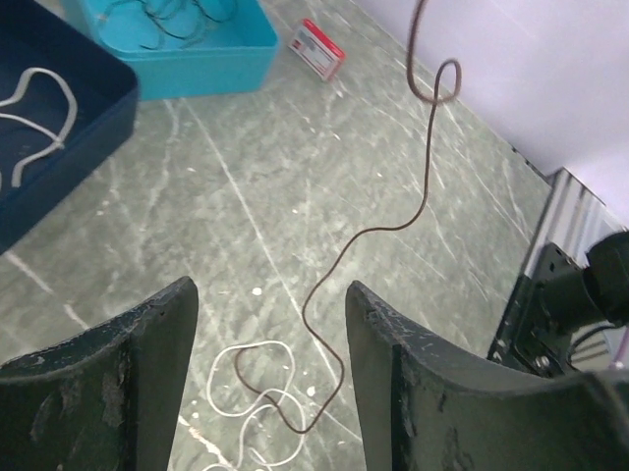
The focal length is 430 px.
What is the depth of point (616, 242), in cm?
41.8
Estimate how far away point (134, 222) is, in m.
0.35
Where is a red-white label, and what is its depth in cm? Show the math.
Position in the image: (314, 46)
Edges: (296, 30), (337, 69)
Apparent span = √((337 − 296)² + (69 − 30)²) = 57 px
Actual span ≈ 7.0 cm
Depth = focal length × actual span / apparent span = 430 × 7.0 / 57 = 52.8 cm
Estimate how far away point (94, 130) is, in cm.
31.7
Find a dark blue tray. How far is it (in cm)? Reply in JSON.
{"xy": [18, 38], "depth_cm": 37.4}
